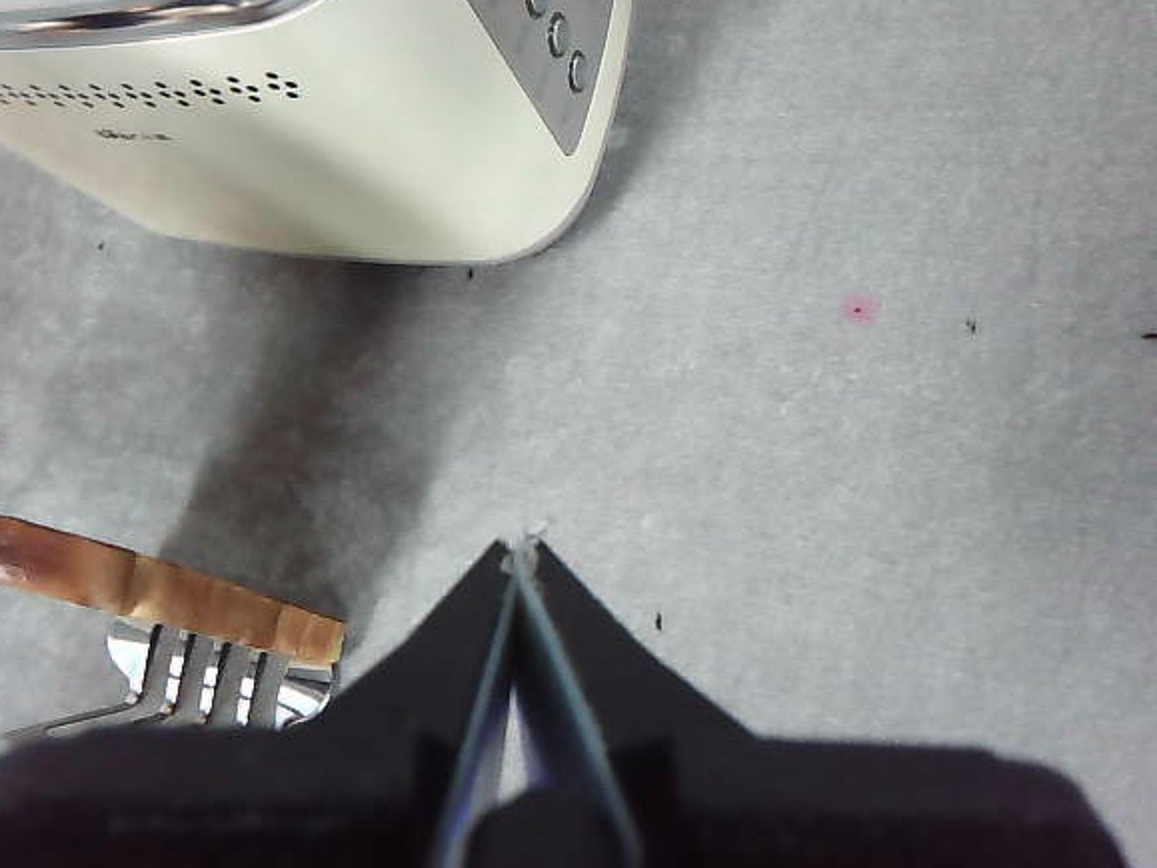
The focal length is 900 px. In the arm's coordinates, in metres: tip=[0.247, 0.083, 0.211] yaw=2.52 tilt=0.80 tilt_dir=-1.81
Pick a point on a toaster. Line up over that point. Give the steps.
Toaster: pixel (278, 127)
Spot straight below the gripper: (735, 655)
Error right in the image ≈ -0.104 m
Error up in the image ≈ 0.145 m
Image right, in the arm's axes = (cos(yaw), sin(yaw)) = (cos(2.52), sin(2.52)) = (-0.813, 0.582)
Image up, in the arm's axes = (-sin(yaw), cos(yaw)) = (-0.582, -0.813)
Move = error right × image right + error up × image up = -0.104 × (-0.813, 0.582) + 0.145 × (-0.582, -0.813) = (0.000, -0.178) m
New position = tip + move = (0.247, 0.083) + (0.000, -0.178) = (0.247, -0.095) m
Distance to move = √(0.000² + (-0.178)²) = 0.178 m
Already lined up (within 0.02 m)? 0.178 ≥ 0.02, so no
